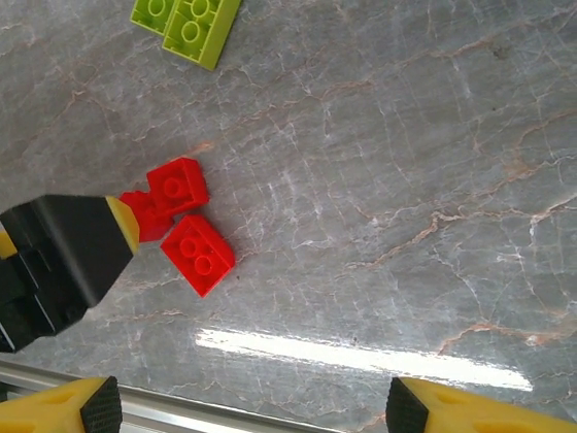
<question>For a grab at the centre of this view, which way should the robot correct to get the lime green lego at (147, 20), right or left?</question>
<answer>left</answer>
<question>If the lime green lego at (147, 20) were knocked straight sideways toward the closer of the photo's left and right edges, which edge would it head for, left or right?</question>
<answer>left</answer>
